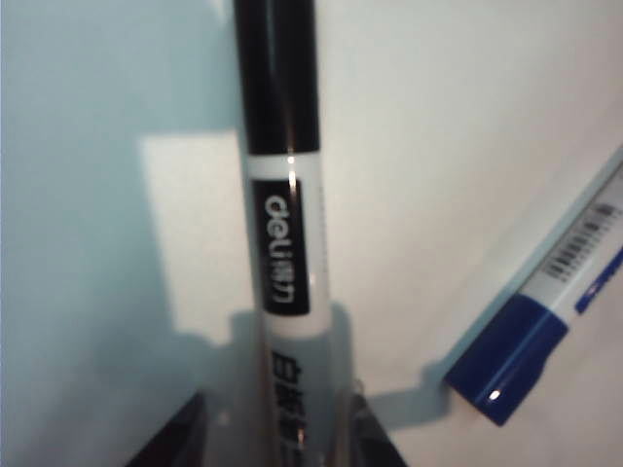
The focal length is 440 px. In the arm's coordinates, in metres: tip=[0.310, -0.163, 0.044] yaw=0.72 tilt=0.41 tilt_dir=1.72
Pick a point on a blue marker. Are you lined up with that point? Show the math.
Blue marker: pixel (526, 341)
Going straight down, the gripper lands at: (275, 407)
Error right in the image ≈ 0.064 m
Error up in the image ≈ 0.009 m
Image right, in the arm's axes = (cos(yaw), sin(yaw)) = (cos(0.72), sin(0.72)) = (0.752, 0.659)
Image up, in the arm's axes = (-sin(yaw), cos(yaw)) = (-0.659, 0.752)
Move = error right * image right + error up * image up = 0.064 * (0.752, 0.659) + 0.009 * (-0.659, 0.752) = (0.042, 0.049) m
Goal = tip + move = (0.310, -0.163) + (0.042, 0.049) = (0.352, -0.114) m
Distance to move = sqrt(0.042^2 + 0.049^2) = 0.065 m
Lined up (within 0.02 m)? 0.065 >= 0.02, so no
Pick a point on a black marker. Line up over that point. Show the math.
Black marker: pixel (283, 195)
Going straight down, the gripper lands at: (275, 407)
Error right in the image ≈ 0.000 m
Error up in the image ≈ 0.047 m
Image right, in the arm's axes = (cos(yaw), sin(yaw)) = (cos(0.72), sin(0.72)) = (0.752, 0.659)
Image up, in the arm's axes = (-sin(yaw), cos(yaw)) = (-0.659, 0.752)
Move = error right * image right + error up * image up = 0.000 * (0.752, 0.659) + 0.047 * (-0.659, 0.752) = (-0.031, 0.035) m
Goal = tip + move = (0.310, -0.163) + (-0.031, 0.035) = (0.279, -0.128) m
Distance to move = sqrt((-0.031)^2 + 0.035^2) = 0.047 m
Lined up before moving (within 0.02 m)? 0.047 >= 0.02, so no
